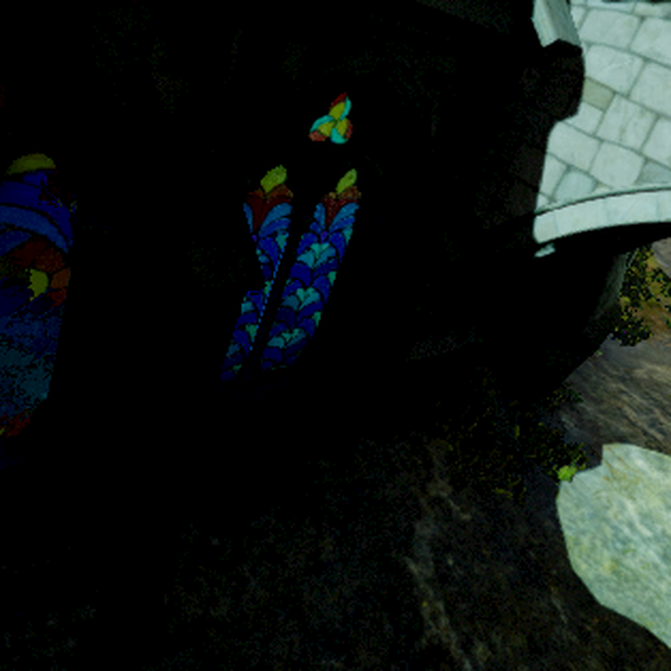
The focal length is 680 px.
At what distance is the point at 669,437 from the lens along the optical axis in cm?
1214

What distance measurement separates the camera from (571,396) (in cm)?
1247

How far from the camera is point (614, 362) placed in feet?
47.7

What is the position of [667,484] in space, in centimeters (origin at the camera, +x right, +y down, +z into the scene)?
(551, 244, 1086)

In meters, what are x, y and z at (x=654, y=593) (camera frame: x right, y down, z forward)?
(4.24, 3.38, 8.79)

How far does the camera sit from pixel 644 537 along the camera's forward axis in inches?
383

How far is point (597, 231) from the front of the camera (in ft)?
23.1

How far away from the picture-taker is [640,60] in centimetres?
638

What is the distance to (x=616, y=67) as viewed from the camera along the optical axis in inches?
258

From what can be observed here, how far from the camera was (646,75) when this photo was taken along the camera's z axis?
636 cm

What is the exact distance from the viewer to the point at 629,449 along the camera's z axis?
449 inches

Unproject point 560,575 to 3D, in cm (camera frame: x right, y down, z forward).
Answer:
(291, 304, 862)
